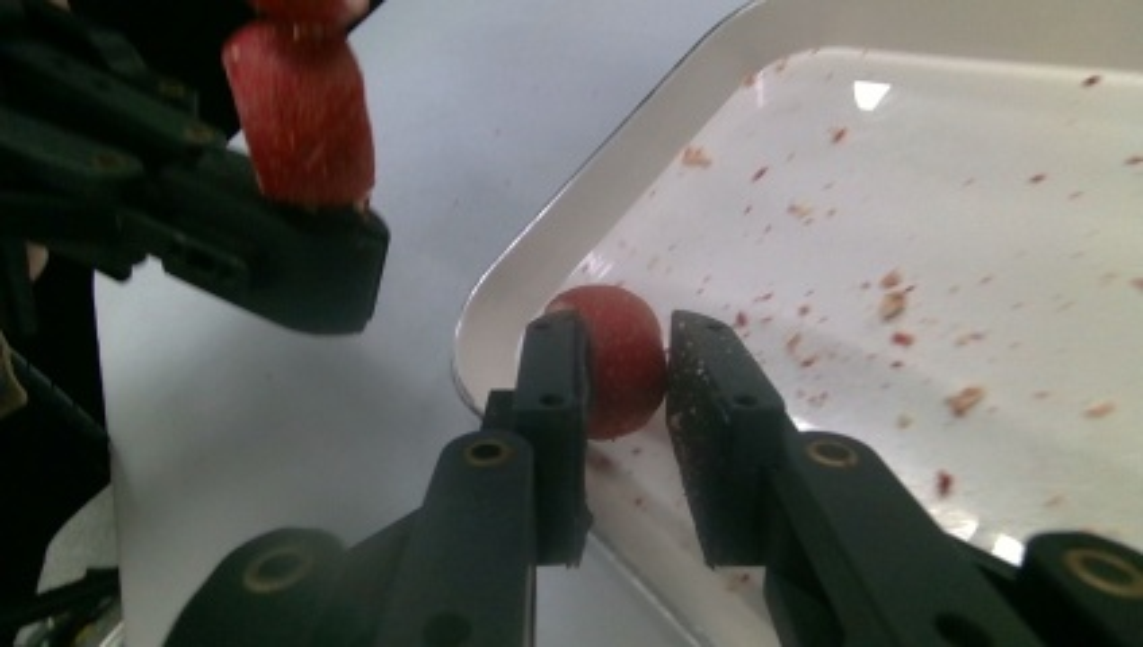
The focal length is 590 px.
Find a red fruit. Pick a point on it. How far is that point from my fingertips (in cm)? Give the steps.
Where the fingertips would meet: pixel (617, 357), depth: about 11.2 cm
Red fruit: pixel (624, 335), depth: about 9.8 cm
Ahead = object depth - fingertip depth = 9.8 - 11.2 = -1.4 cm
Right of the fingertips: about 0.0 cm
Down from the fingertips: about -0.4 cm
Distance = sqrt(ahead^2 + right^2 + down^2) = sqrt((-1.4)^2 + 0.0^2 + (-0.4)^2) = 1.5 cm
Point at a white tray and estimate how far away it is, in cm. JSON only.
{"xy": [874, 138], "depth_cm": 14.1}
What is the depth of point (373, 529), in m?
0.148
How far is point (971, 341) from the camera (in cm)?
10.6
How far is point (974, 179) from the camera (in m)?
0.123
